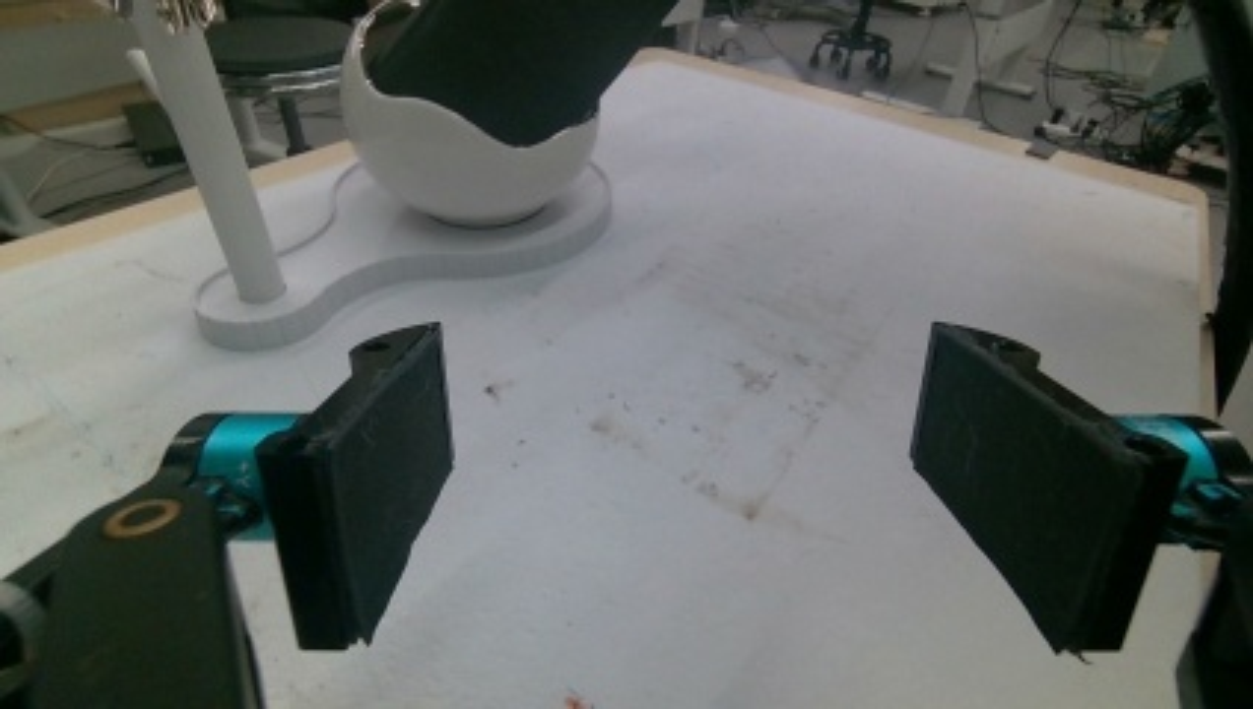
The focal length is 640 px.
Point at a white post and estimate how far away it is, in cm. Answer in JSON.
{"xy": [181, 63], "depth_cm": 23.1}
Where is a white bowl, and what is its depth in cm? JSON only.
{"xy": [480, 184], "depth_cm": 32.5}
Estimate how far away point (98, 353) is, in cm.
28.1
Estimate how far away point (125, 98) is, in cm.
201.9
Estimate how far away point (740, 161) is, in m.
0.502
